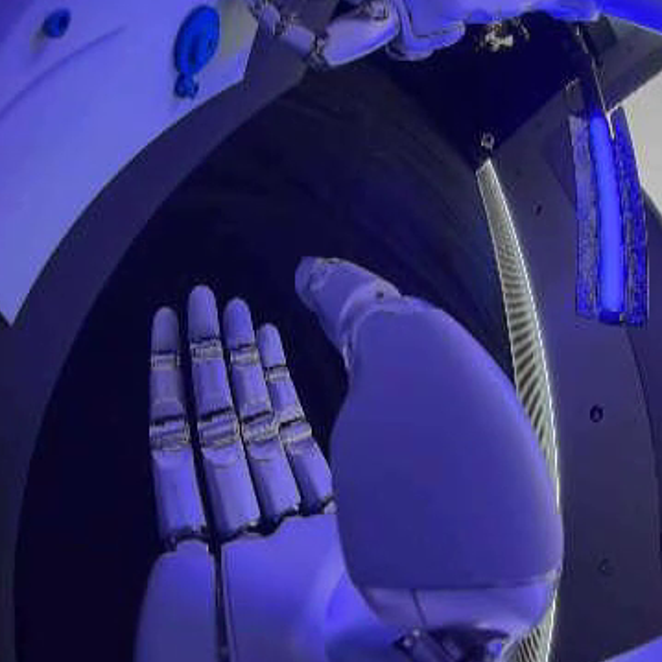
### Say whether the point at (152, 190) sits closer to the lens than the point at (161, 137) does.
No.

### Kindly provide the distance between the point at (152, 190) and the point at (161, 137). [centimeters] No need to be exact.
6 cm.

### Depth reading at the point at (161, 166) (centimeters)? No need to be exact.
24 cm.

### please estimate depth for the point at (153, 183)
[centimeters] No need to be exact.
24 cm.

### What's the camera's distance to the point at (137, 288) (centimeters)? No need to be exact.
24 cm.

